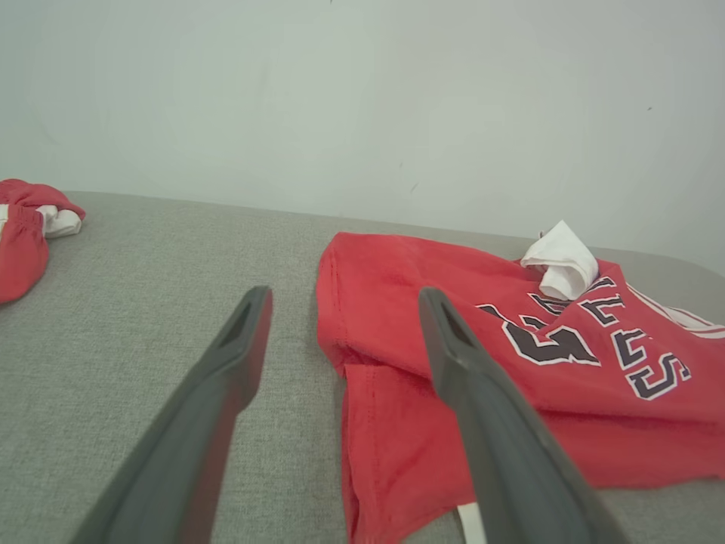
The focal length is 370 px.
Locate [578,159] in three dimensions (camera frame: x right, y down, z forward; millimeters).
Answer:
(394, -206, 695)

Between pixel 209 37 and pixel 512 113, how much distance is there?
48.7 cm

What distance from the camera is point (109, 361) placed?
20.0cm

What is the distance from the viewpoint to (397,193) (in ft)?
2.171

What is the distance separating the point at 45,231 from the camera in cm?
28.4

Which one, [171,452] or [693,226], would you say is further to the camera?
[693,226]

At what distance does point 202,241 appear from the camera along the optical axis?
13.14 inches

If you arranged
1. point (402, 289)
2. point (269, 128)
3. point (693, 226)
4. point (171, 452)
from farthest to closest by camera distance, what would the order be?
point (693, 226) > point (269, 128) > point (402, 289) > point (171, 452)

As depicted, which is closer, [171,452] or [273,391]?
[171,452]

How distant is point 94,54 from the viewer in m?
0.476

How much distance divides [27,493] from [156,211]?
0.304 metres

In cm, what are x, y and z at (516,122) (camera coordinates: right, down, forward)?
(26.0, -25.2, 64.1)

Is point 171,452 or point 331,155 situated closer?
point 171,452

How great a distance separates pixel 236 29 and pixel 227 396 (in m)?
0.584

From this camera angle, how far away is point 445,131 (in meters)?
0.626

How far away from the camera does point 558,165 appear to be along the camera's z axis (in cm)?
69.4

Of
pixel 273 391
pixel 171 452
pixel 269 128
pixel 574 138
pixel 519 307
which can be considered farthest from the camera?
pixel 574 138

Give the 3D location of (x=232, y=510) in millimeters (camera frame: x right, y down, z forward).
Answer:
(-59, 110, 156)

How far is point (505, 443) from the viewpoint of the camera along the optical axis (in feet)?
0.212

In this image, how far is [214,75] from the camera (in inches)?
20.50

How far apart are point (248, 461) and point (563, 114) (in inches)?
28.40

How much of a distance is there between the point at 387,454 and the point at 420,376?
1.99 inches

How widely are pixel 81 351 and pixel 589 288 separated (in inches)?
15.53
